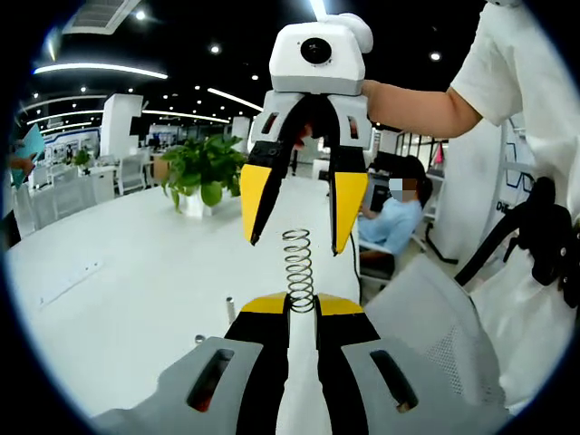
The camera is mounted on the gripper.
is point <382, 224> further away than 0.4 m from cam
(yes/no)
yes

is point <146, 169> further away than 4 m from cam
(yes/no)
no

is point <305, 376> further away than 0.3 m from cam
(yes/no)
no

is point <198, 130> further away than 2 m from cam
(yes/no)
yes

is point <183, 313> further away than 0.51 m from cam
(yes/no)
no

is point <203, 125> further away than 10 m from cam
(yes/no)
no

